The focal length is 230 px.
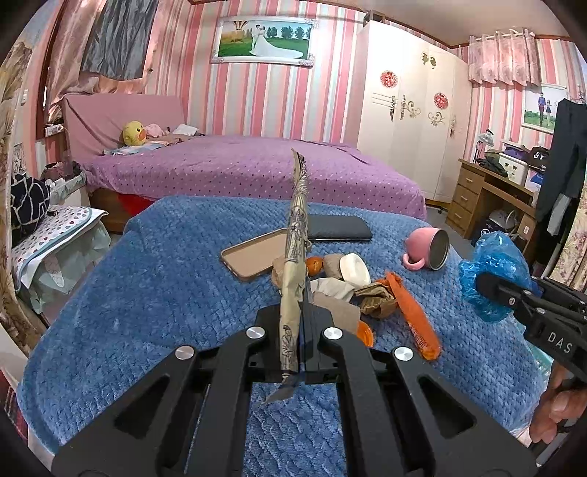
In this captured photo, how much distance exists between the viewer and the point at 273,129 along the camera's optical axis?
8.864 ft

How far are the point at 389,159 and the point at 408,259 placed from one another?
2285mm

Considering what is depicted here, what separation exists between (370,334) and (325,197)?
2.942 feet

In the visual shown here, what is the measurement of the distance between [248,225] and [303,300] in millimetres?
353

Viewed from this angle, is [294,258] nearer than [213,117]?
Yes

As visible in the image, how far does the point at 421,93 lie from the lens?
1.934 m

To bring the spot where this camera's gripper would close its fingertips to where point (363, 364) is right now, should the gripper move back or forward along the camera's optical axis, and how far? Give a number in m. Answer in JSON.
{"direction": "back", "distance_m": 0.070}

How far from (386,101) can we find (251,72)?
168.6cm

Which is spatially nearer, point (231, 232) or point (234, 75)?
point (231, 232)

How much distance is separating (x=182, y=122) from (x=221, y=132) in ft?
1.825

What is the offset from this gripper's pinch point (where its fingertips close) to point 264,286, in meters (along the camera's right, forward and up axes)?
(-0.039, 0.171, -0.037)

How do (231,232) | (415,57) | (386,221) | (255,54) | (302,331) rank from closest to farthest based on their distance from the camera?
(302,331) → (231,232) → (386,221) → (415,57) → (255,54)

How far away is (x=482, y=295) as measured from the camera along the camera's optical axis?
0.124 meters

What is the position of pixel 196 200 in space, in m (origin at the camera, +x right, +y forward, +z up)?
(-0.225, 0.494, 0.077)

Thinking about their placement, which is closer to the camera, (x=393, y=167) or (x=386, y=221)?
(x=386, y=221)

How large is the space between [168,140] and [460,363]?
224.0 centimetres

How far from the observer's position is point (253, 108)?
2.554 m

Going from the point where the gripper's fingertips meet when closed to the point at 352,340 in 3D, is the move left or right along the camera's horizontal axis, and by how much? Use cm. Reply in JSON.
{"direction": "right", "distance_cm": 2.2}

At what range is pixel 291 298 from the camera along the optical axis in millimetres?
89

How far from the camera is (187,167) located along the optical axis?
3.290 ft

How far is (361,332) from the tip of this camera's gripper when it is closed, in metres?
0.150

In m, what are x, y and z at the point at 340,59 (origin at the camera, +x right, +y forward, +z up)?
(0.609, 2.249, 2.249)

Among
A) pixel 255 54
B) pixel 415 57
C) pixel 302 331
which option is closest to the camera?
pixel 302 331

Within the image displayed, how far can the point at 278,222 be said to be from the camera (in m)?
0.458

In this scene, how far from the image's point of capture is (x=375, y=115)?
208.6 centimetres

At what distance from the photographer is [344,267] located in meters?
0.298

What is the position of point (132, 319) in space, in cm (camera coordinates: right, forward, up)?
(-18.9, 20.4, -10.1)
